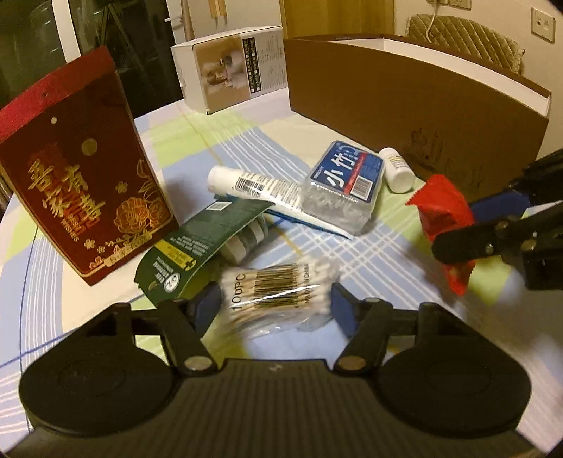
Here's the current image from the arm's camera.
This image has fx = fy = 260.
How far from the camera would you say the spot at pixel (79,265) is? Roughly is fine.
177mm
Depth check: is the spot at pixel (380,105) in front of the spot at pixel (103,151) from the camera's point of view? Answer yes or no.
no
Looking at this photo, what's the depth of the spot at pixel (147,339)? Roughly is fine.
158mm
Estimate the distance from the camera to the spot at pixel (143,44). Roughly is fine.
1220mm
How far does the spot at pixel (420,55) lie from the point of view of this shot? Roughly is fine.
354mm
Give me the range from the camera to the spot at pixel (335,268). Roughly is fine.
159mm
